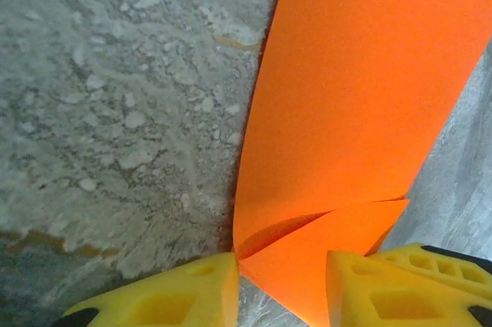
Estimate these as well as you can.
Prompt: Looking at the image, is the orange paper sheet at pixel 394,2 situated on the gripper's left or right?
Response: Right!

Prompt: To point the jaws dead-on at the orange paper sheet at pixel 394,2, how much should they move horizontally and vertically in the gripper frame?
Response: The gripper should go 3.0 centimeters to the right and 6.2 centimeters up.

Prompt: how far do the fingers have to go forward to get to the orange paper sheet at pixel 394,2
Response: Close to 3.5 centimeters.

